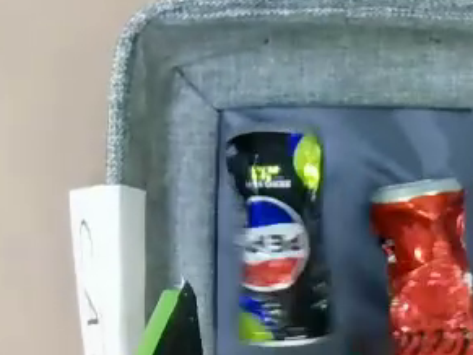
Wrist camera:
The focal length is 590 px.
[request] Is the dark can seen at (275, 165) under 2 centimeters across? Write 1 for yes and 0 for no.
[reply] 0
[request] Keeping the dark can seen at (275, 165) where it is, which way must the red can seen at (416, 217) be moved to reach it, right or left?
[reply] left
